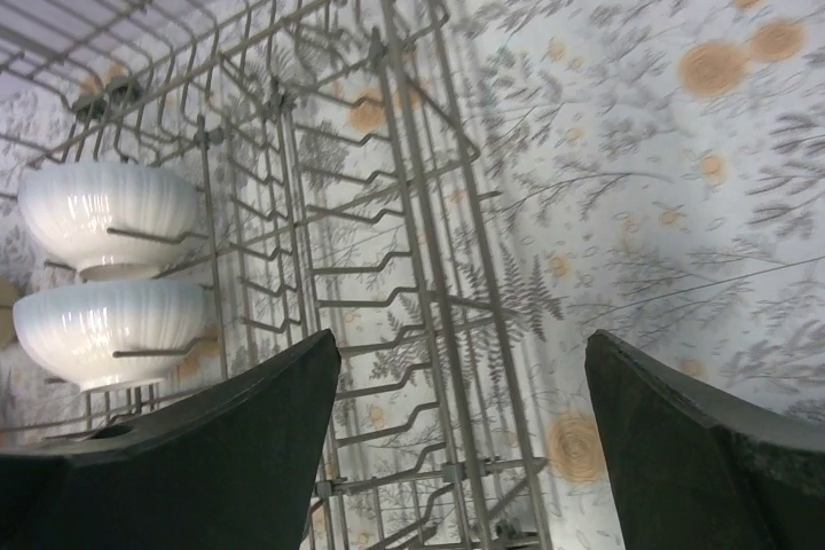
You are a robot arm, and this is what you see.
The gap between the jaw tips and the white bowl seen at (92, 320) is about 296mm.
